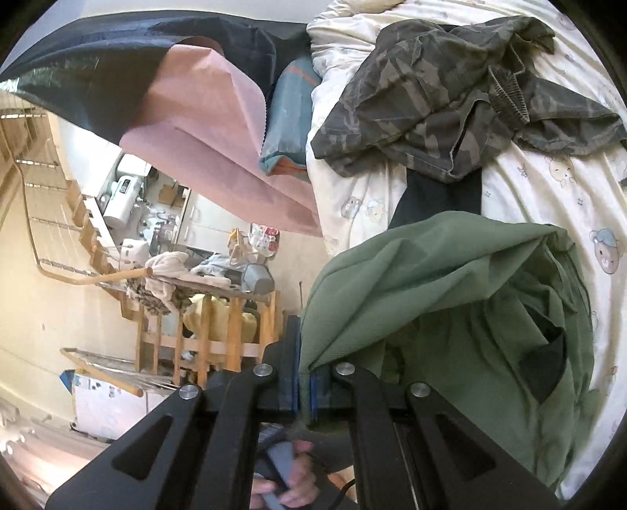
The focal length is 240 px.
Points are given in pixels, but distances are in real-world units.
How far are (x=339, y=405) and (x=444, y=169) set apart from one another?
0.339 meters

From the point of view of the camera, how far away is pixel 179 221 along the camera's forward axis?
2.057 m

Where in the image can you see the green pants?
[451,290]

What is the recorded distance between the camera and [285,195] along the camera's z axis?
2.608 ft

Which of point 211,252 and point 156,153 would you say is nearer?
point 156,153

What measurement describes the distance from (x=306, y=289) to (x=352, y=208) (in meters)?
1.047

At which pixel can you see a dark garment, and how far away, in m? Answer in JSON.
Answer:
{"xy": [439, 196], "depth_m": 0.303}

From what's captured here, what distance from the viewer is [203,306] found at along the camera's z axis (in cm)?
160.4

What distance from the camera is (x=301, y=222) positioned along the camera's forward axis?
0.887 metres

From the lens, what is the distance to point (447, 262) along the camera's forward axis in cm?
10.6

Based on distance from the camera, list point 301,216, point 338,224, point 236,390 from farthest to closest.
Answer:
point 301,216 > point 338,224 > point 236,390

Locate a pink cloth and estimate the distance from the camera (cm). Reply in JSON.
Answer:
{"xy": [203, 129], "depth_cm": 59.3}

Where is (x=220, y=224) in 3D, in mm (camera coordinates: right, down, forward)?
(-809, -354, 2246)

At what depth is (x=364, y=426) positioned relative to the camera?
0.058 meters

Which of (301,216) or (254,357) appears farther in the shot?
(254,357)

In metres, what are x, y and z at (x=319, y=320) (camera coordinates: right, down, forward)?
(0.007, 0.025, 0.098)

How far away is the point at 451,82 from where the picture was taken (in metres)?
0.235

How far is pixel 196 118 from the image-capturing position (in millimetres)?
564

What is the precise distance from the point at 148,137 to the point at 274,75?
1.478ft

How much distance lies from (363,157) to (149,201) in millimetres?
2597
